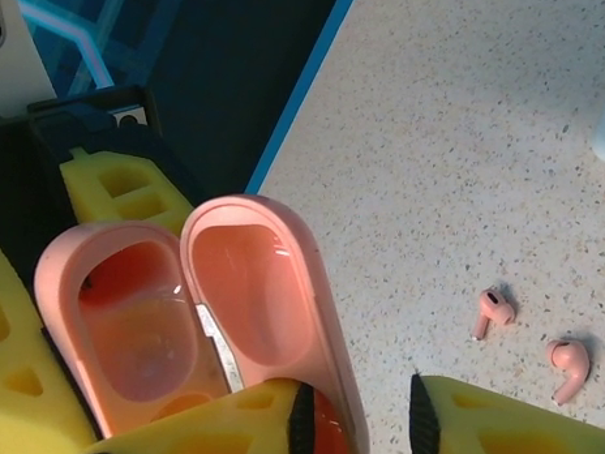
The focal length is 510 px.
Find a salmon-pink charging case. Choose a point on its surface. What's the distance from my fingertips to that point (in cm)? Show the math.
Where the fingertips would meet: at (361, 399), depth ≈ 9.3 cm
Salmon-pink charging case: at (121, 286), depth ≈ 8.7 cm
Ahead = object depth − fingertip depth = 8.7 − 9.3 = -0.6 cm
Right of the fingertips ≈ -4.1 cm
Down from the fingertips ≈ -2.2 cm
Total distance = √(ahead² + right² + down²) = √((-0.6)² + (-4.1)² + (-2.2)²) = 4.7 cm
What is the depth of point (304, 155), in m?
0.587
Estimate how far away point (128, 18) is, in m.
0.599
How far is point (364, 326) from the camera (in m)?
0.398
